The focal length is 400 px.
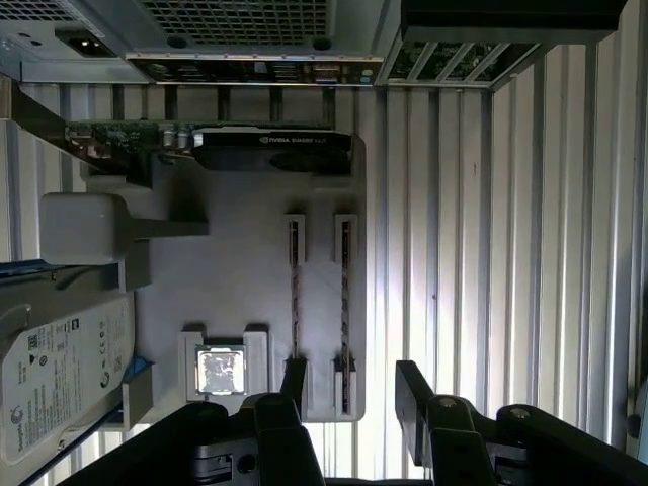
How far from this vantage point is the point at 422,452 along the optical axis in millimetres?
110

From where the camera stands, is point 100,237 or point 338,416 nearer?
point 100,237

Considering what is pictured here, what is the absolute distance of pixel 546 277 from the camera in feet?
1.010

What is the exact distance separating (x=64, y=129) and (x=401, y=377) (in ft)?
0.687

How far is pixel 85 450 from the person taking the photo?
307mm

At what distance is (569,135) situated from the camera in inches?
11.90

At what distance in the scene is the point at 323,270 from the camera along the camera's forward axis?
29.5 centimetres

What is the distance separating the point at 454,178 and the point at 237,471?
0.258m

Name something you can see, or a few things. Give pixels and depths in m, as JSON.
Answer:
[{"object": "counter", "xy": [506, 254], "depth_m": 0.306}, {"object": "processor", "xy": [220, 370], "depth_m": 0.288}, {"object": "grey tray", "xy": [234, 263], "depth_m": 0.294}, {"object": "hard drive", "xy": [61, 376], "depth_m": 0.213}, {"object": "ram", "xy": [344, 305], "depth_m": 0.297}]

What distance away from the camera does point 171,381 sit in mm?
299

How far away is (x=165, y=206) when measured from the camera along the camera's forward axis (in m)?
0.291

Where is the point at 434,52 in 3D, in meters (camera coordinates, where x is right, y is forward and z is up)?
(0.064, 0.232, 0.114)

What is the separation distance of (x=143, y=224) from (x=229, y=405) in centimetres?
16.5

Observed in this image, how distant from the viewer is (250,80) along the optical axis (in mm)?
278

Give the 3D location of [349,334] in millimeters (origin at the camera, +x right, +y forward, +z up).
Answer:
(19, 301, -66)

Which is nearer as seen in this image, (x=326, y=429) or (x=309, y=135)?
(x=309, y=135)

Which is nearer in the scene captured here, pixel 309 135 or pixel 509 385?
pixel 309 135

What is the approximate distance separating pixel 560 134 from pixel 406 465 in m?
0.283
